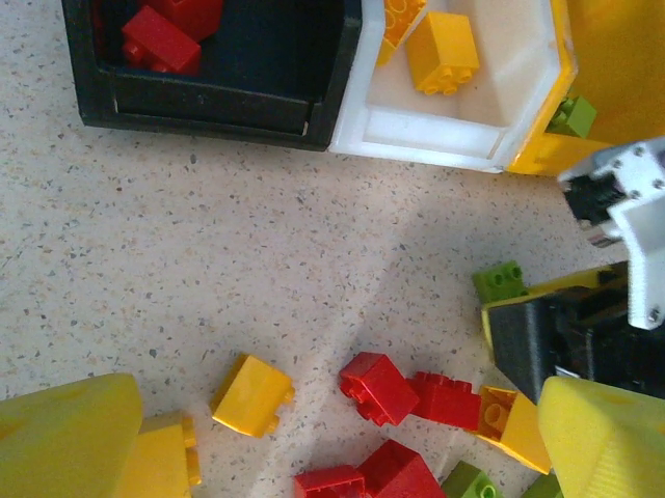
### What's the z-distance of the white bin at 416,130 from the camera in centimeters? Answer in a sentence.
That's 23.0 centimetres.

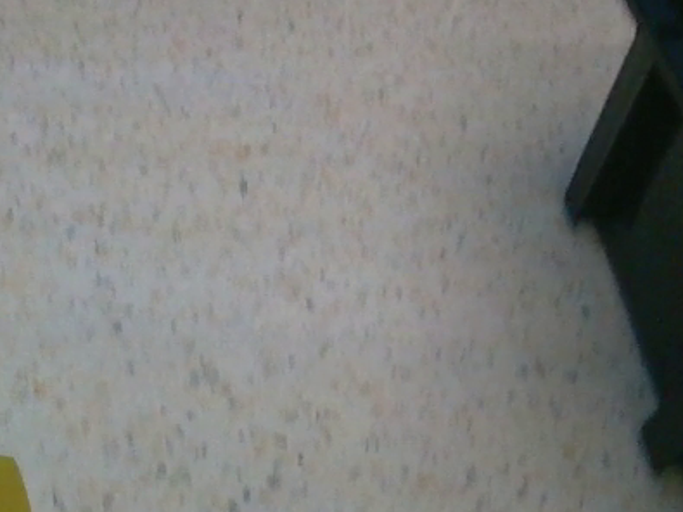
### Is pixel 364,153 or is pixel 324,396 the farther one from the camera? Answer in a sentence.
It would be pixel 364,153.

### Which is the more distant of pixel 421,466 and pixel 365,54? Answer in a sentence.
My answer is pixel 365,54.

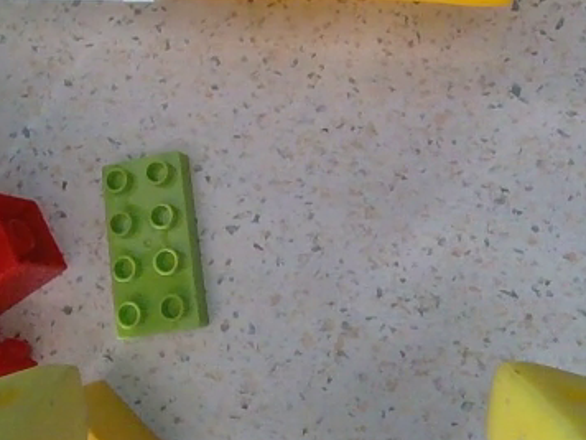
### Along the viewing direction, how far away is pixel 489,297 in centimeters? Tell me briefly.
Around 21.5 centimetres.

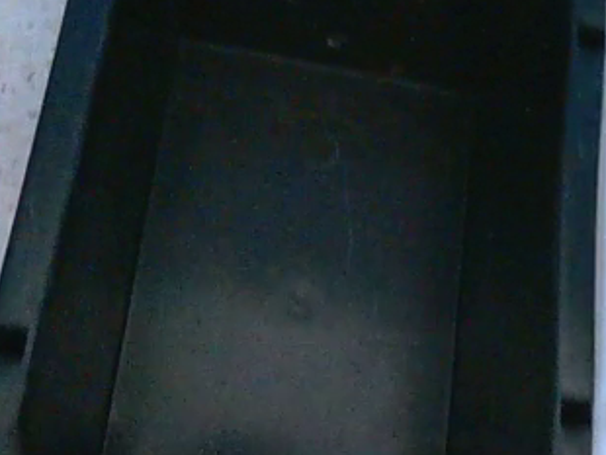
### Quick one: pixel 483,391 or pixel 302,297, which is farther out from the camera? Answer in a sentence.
Pixel 302,297 is the farther one.

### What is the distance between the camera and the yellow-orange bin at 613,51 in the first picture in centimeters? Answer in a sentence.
The yellow-orange bin at 613,51 in the first picture sits about 31.1 centimetres away.

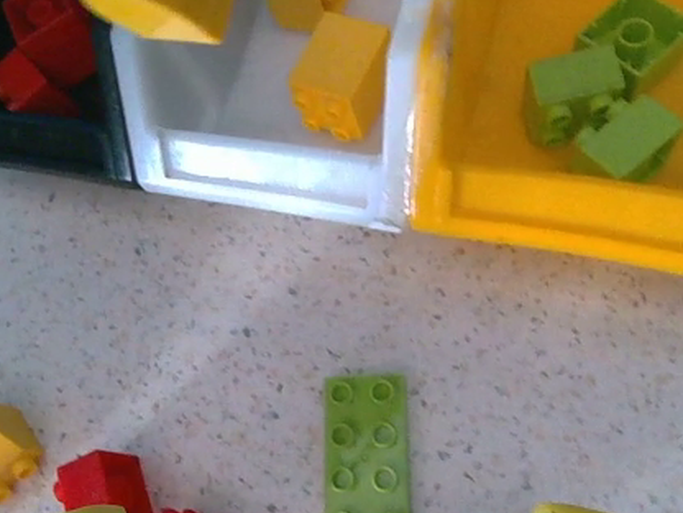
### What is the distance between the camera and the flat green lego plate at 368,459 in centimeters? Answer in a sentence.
It's roughly 23.6 centimetres from the lens.

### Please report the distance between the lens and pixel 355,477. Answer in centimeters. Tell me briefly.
About 23.5 centimetres from the camera.

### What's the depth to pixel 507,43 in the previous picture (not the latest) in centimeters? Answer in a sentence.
The depth is 22.2 centimetres.

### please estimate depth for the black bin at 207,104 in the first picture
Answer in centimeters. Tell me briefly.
19.3 centimetres from the camera.

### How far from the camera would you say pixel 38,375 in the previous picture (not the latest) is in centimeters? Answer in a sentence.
Pixel 38,375 in the previous picture (not the latest) sits about 15.1 centimetres away.

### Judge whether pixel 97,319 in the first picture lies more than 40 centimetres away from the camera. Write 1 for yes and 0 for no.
0

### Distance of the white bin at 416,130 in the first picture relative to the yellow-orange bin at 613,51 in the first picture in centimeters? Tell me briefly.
Straight line: 20.8 centimetres.

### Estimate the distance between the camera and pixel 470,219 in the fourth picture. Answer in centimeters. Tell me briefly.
Roughly 23.6 centimetres.

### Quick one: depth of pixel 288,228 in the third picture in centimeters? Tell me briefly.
Depth: 23.1 centimetres.

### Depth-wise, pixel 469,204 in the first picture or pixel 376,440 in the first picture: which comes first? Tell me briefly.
Should be pixel 376,440 in the first picture.

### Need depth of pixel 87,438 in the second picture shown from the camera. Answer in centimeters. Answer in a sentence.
The camera is 18.6 centimetres from pixel 87,438 in the second picture shown.

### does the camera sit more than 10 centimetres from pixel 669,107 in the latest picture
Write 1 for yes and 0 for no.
1

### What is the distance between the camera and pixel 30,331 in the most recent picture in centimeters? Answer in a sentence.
Its depth is about 30.4 centimetres.

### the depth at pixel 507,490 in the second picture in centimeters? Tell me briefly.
18.3 centimetres from the camera.

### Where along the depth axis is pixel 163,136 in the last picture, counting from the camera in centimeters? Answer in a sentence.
Its depth is about 26.8 centimetres.

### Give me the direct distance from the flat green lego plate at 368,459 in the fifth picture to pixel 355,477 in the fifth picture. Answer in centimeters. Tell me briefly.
Somewhere around 0.8 centimetres.

